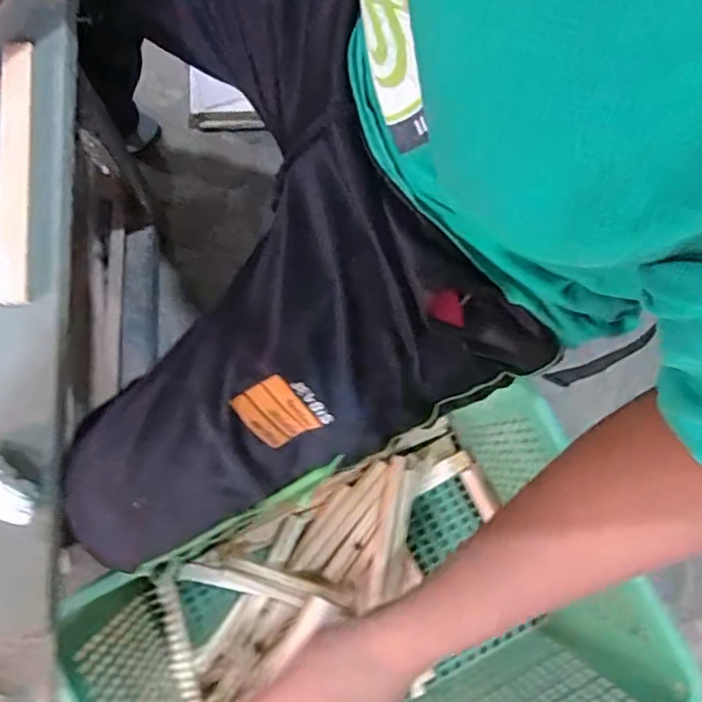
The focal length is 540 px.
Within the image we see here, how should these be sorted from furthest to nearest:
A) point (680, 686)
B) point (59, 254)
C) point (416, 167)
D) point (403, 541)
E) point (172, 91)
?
point (172, 91) → point (403, 541) → point (680, 686) → point (59, 254) → point (416, 167)

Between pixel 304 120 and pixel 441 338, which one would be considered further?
pixel 304 120

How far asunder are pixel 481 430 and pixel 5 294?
62.2 centimetres

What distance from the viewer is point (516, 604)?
314 mm

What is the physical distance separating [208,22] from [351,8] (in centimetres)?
14.3

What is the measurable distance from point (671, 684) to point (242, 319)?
0.622 meters

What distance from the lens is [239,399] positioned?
0.378 metres

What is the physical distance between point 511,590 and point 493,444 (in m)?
0.483

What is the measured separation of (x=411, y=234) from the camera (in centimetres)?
39.4

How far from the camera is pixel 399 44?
1.052 ft

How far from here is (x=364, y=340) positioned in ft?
1.269

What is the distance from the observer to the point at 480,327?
406 mm

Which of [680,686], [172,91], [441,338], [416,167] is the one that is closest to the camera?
[416,167]

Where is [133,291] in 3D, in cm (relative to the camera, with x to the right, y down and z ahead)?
(-34.2, -9.2, 81.6)

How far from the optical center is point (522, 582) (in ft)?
1.034

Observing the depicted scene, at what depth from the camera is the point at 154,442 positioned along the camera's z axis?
37.4cm

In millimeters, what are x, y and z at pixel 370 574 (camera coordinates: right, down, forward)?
(28, 338, 805)

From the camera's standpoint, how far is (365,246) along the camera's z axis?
1.317 feet

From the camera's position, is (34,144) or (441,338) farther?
(34,144)

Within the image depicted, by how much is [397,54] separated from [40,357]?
346mm

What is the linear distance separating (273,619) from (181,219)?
681 millimetres

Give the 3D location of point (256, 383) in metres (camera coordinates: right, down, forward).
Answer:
(-0.069, 0.023, 0.379)

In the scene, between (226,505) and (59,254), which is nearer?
(226,505)
